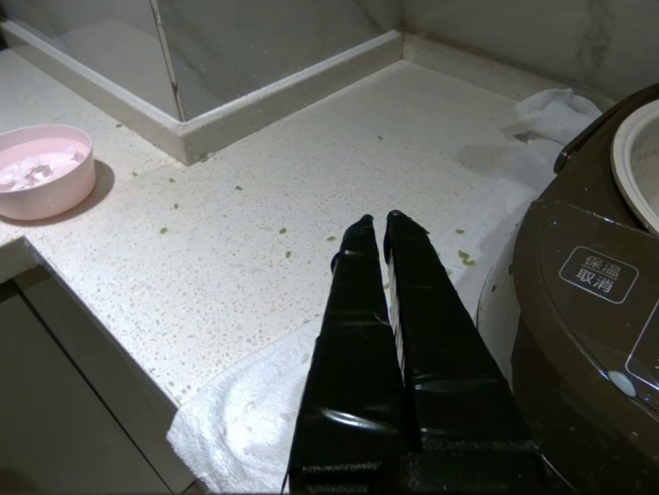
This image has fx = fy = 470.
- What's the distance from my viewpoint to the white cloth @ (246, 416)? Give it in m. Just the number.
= 0.318
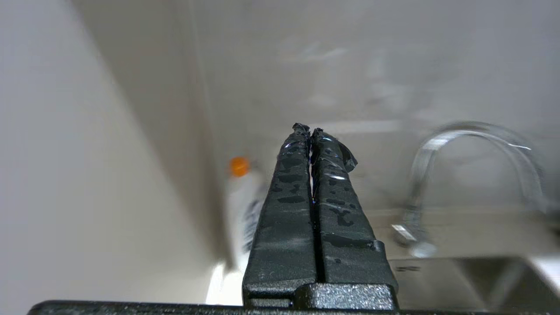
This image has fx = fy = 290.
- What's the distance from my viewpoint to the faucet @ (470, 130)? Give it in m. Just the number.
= 0.466
